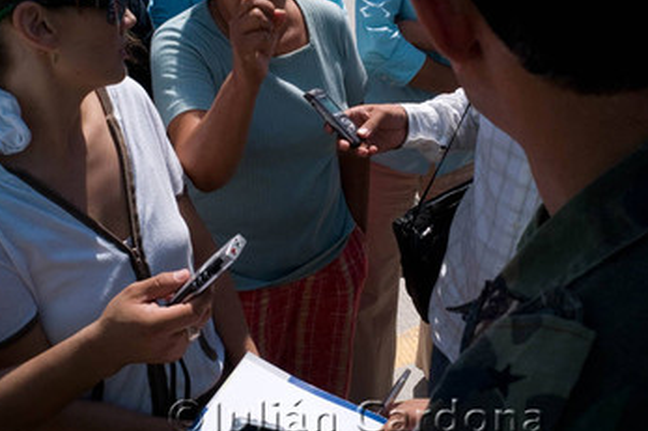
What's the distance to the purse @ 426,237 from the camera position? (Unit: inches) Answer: about 78.5 inches
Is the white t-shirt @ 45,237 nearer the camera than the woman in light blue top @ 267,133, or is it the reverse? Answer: the white t-shirt
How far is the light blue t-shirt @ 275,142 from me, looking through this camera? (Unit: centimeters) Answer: about 227.4 centimeters
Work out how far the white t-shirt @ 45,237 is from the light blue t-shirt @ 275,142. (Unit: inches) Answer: about 23.0 inches
